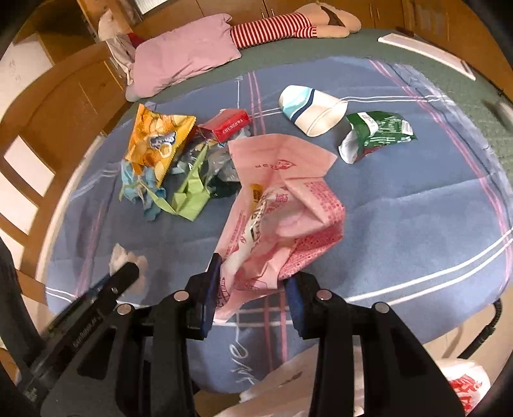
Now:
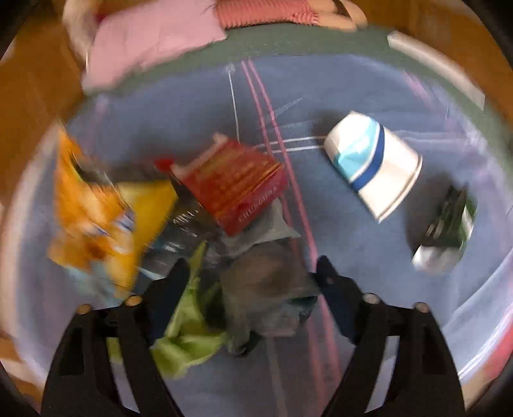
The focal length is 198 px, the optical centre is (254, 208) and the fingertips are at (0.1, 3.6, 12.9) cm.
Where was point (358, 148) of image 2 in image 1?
[296, 102]
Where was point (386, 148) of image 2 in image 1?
[314, 99]
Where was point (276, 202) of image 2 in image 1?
[243, 127]
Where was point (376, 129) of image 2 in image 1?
[309, 91]
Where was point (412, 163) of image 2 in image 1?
[332, 103]
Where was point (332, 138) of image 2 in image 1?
[280, 100]
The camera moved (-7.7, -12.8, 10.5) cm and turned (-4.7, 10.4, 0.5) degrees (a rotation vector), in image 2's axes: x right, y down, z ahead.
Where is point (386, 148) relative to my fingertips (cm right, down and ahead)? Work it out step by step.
Match in image 1: (314, 99)
Lens distortion: too large to triangulate
Depth by eye: about 14.1 cm
Right of the camera: about 11.8 cm
Down from the camera: about -5.4 cm
Offset = (right, down, depth) - fingertips = (11.8, -5.4, 14.1) - (0.1, 3.6, 12.9) = (11.7, -9.0, 1.2) cm
If I closed now, would that point be between the fingertips? no
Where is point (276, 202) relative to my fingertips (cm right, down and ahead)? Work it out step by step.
Match in image 1: (243, 127)
Lens distortion: too large to triangulate
Depth by eye: about 14.0 cm
Right of the camera = (x - centre x) * depth / focal length = (276 - 254) * 14.0 / 198 = 1.6 cm
Down from the camera = (y - centre y) * depth / focal length = (202 - 208) * 14.0 / 198 = -0.4 cm
Offset = (right, down, depth) - fingertips = (1.6, -0.4, 14.0) - (0.1, 3.6, 12.9) = (1.5, -4.0, 1.1) cm
If I closed now, would that point be between the fingertips? no
